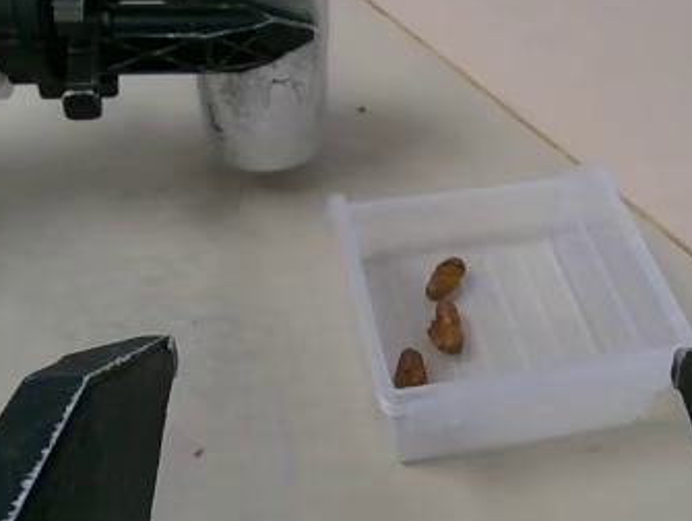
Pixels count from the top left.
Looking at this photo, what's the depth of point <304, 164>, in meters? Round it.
0.35 meters.

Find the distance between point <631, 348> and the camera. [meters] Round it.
0.28 meters.

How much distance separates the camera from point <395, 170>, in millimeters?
346 millimeters.

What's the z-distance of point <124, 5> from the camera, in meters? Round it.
0.28 meters.

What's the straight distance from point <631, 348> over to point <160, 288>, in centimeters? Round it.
17 centimeters.

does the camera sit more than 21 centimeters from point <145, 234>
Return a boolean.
True

